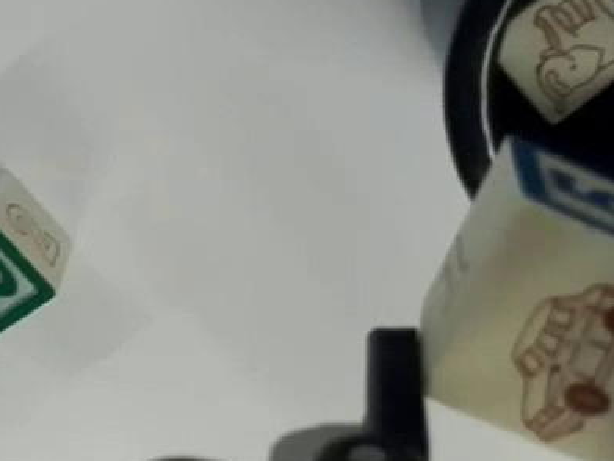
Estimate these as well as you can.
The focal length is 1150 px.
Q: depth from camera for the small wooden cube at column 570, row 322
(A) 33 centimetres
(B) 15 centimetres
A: B
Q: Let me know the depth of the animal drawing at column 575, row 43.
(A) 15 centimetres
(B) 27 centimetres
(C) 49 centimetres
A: B
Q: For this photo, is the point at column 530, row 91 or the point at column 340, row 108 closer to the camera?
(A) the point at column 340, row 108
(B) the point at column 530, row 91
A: B
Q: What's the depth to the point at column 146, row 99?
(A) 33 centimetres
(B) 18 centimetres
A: A
